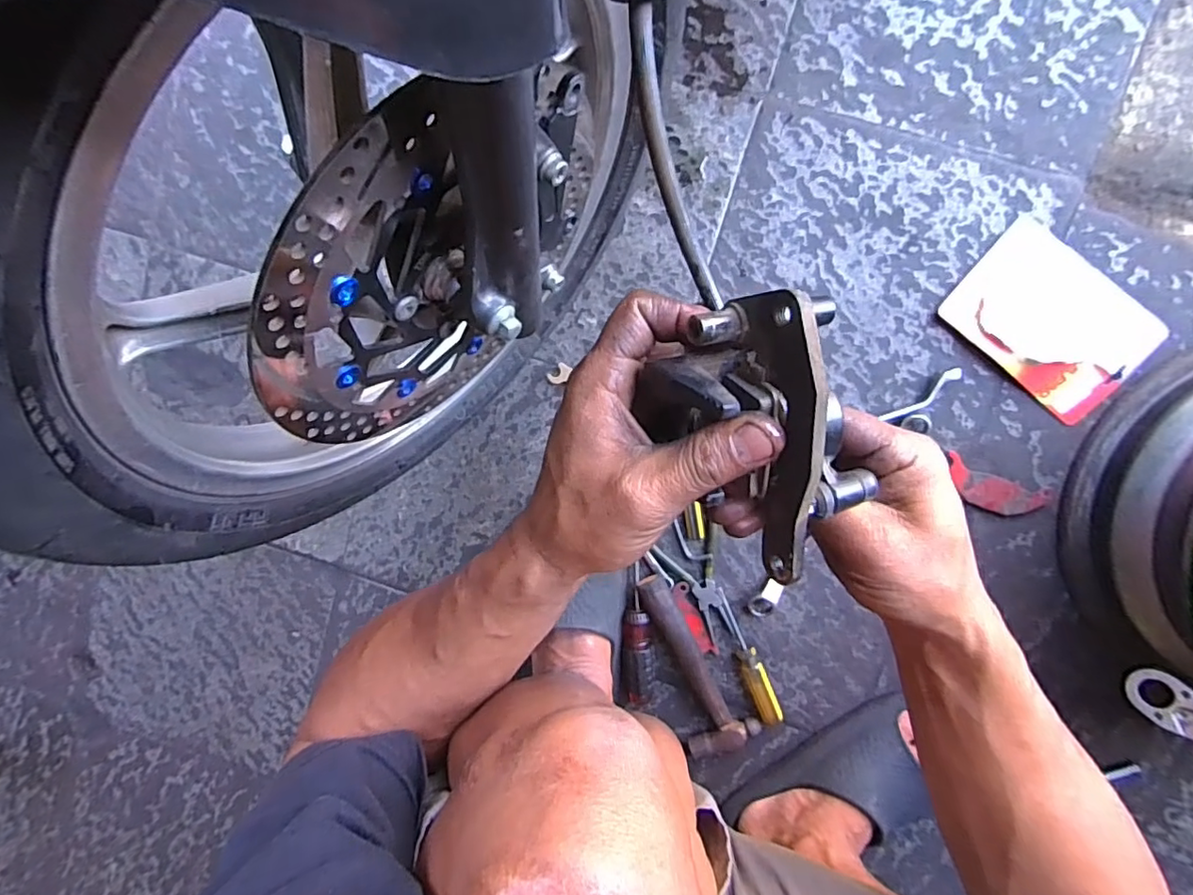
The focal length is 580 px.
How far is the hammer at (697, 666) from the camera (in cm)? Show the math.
Edge pixels: (637, 581), (742, 746)
True size across the view: about 20.8 cm
Apparent size = sqrt((742 - 637)^2 + (746 - 581)^2) = 196 px
Depth = focal length * true size / apparent size = 580 * 20.8 / 196 = 61.6 cm
